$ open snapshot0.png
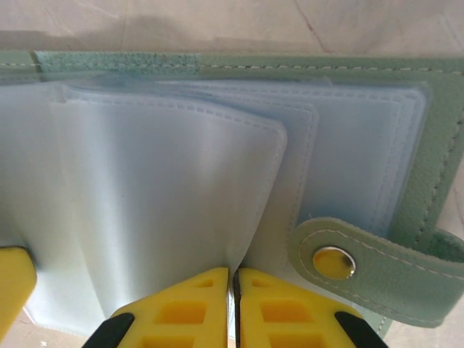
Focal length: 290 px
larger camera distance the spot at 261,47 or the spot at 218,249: the spot at 218,249
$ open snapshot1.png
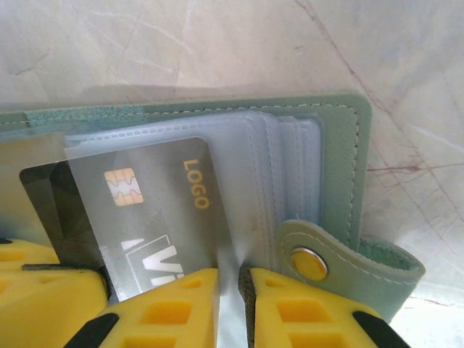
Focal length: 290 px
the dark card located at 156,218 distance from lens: 83 millimeters
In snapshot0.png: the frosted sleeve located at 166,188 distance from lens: 78 millimeters
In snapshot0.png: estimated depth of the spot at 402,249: 64 millimeters
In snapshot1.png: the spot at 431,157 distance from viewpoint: 67 millimeters
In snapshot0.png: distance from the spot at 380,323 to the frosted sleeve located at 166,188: 83 millimeters
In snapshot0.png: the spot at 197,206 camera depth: 79 millimeters
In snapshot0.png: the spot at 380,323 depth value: 94 millimeters
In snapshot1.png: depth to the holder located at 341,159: 69 millimeters
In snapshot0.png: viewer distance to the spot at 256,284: 78 millimeters
